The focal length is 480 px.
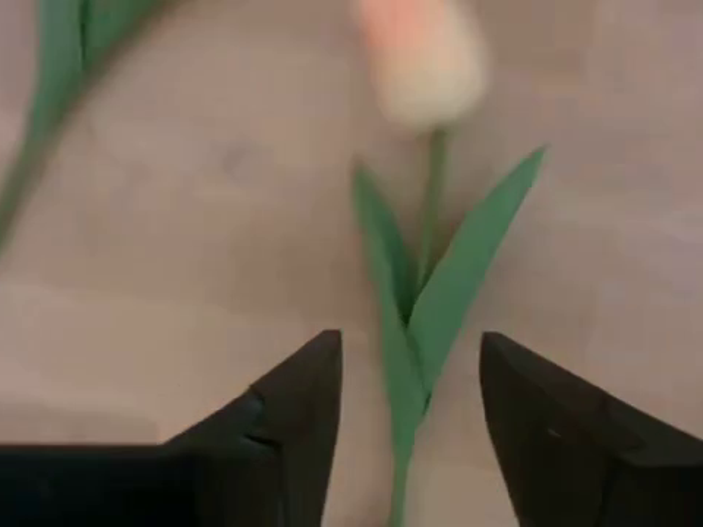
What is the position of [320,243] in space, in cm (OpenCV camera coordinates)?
(-1.1, -0.7, 16.6)

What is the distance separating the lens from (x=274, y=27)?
0.504ft

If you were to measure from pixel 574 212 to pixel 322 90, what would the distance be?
9.6cm

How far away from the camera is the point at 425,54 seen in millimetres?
154

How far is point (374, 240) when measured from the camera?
0.16 metres

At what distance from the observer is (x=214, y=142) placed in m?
0.16

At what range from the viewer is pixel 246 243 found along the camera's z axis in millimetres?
166

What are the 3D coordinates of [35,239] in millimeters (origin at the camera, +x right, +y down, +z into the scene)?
(-110, -8, 168)

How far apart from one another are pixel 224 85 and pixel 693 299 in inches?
7.12

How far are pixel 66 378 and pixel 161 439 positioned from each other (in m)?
0.04

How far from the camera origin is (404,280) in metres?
0.16

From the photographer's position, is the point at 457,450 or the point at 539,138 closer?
the point at 539,138

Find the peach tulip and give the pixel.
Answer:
(422, 62)

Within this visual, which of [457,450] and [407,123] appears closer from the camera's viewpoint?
[407,123]

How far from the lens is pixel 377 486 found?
0.18 metres

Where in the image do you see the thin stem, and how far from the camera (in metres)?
[434,173], 0.159 metres

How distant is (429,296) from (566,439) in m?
0.10

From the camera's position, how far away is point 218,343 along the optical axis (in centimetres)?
17.3
